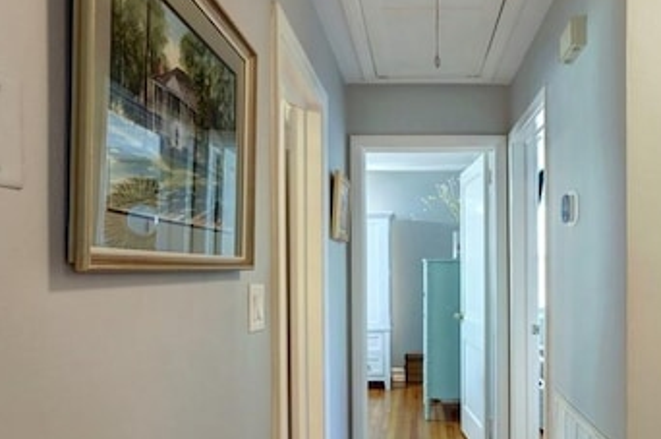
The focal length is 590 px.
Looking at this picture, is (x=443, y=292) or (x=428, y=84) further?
(x=443, y=292)

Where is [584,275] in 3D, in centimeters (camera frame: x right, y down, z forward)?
(85, 19, 185)

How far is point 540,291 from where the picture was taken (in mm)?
3202

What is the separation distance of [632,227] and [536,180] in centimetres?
187

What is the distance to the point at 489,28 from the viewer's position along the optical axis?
263 cm

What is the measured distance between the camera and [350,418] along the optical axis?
3371mm

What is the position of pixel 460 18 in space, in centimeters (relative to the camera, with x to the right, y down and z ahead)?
(58, -87, 256)

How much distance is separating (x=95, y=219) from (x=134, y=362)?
276 millimetres

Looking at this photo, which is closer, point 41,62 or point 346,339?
point 41,62

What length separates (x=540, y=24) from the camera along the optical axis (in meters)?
2.55

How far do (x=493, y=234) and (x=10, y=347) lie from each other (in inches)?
116

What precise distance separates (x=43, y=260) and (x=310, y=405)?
2.02 m

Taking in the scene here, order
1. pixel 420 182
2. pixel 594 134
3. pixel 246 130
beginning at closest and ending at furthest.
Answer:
pixel 246 130
pixel 594 134
pixel 420 182

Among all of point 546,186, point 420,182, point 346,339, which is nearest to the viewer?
point 546,186

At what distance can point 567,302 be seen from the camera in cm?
210

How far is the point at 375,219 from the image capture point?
6177 millimetres

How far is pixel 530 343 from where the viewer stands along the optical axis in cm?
320

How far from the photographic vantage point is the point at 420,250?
249 inches

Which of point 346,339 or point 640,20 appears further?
point 346,339

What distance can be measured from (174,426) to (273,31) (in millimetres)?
1157

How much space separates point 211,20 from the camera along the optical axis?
1248mm

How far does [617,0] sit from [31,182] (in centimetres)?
148

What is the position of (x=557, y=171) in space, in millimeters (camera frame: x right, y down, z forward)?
(914, -196, 2264)
